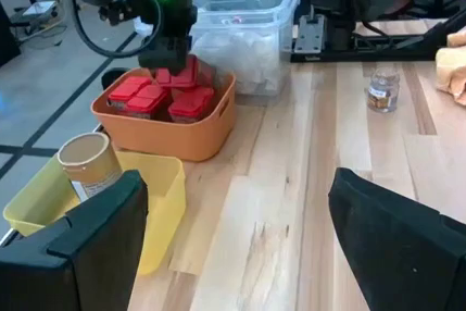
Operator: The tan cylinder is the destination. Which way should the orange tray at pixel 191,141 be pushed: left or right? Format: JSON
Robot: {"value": "left"}
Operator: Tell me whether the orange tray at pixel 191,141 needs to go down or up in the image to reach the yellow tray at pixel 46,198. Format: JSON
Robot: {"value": "down"}
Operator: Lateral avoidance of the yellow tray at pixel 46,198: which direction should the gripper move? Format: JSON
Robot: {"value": "right"}
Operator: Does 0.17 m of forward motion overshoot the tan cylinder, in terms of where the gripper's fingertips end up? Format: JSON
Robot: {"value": false}
